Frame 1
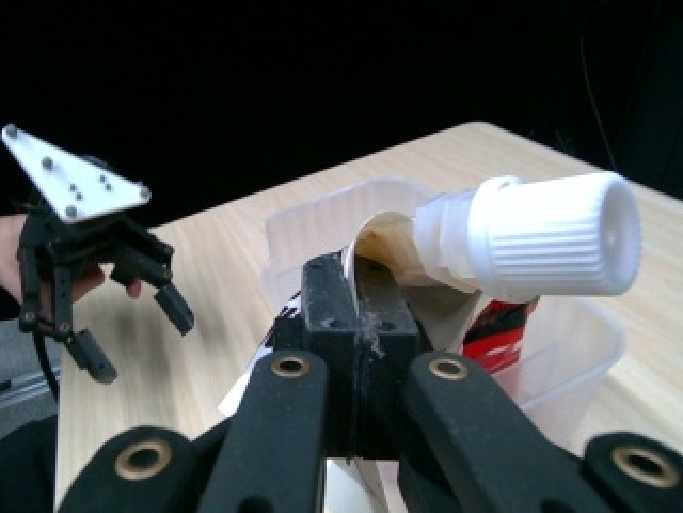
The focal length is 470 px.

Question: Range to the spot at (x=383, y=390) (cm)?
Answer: Depth: 7.8 centimetres.

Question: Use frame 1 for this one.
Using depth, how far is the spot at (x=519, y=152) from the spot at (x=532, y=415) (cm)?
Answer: 45.2 centimetres or so.

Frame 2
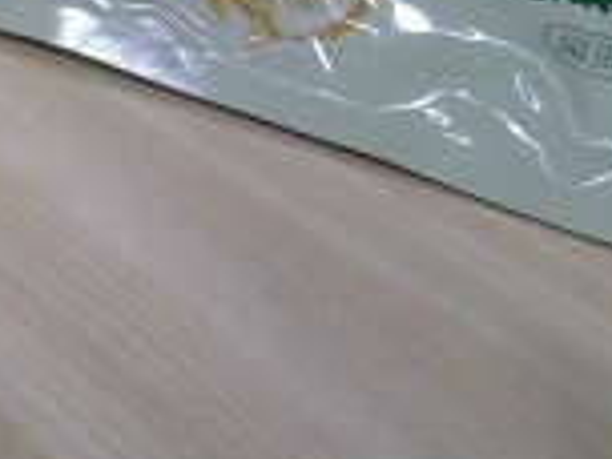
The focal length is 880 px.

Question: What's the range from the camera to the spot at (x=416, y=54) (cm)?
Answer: Roughly 15.7 centimetres from the viewpoint.

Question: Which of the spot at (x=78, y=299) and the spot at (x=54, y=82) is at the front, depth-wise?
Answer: The spot at (x=78, y=299) is nearer.

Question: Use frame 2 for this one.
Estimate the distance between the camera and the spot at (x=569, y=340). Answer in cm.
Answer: Looks like 13.4 centimetres.

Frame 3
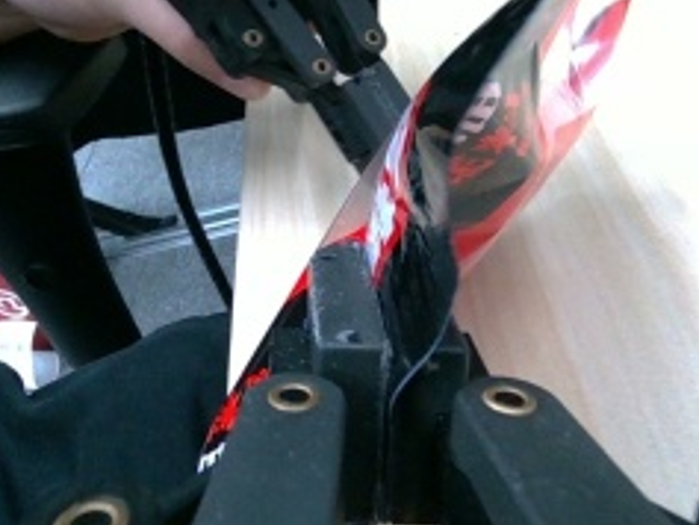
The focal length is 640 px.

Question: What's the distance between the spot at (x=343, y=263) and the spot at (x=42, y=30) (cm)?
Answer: It comes to 26.9 centimetres.

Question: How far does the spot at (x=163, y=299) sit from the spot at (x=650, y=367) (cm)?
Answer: 110.8 centimetres

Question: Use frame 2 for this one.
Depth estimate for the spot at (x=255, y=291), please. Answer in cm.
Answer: It's 13.2 centimetres away.

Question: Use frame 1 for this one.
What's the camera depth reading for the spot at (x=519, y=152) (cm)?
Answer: 60.7 centimetres, roughly.

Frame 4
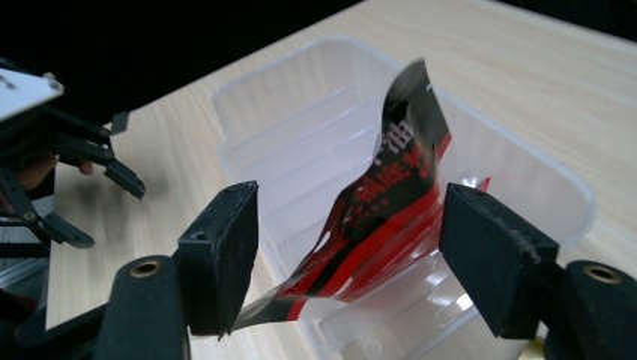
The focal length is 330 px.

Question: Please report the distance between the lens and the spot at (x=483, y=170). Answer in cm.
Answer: Maybe 19.9 centimetres.

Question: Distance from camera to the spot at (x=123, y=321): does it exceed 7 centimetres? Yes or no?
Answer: no

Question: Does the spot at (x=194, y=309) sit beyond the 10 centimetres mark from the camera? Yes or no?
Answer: no

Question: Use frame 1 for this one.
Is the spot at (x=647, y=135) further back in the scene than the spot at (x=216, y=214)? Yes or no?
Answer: yes

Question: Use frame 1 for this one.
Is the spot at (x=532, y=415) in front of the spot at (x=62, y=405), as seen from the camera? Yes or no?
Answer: yes

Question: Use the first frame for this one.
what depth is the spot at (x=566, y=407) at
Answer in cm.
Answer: About 24.4 centimetres.

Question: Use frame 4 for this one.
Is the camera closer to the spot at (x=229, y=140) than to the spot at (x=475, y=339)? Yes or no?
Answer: no

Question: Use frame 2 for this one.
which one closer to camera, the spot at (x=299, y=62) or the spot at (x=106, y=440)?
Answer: The spot at (x=106, y=440) is the nearer one.

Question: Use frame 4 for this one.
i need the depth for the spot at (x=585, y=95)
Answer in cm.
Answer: That's 30.0 centimetres.

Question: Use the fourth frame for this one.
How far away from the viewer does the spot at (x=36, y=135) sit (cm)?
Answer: About 27.0 centimetres.

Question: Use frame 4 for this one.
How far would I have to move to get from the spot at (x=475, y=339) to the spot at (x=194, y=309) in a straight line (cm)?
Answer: It's about 18.7 centimetres.

